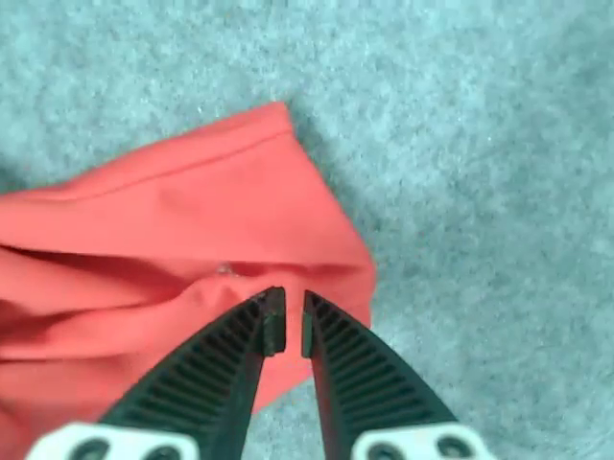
closer to camera: pixel (x=448, y=237) or pixel (x=221, y=323)?
[A] pixel (x=221, y=323) [B] pixel (x=448, y=237)
Answer: A
Please give distance of pixel (x=594, y=183) from pixel (x=350, y=51).
[A] 102 mm [B] 214 mm
Answer: A
Which of pixel (x=220, y=398) and pixel (x=139, y=292) is at the greater distance from the camera?
[A] pixel (x=139, y=292) [B] pixel (x=220, y=398)
Answer: A
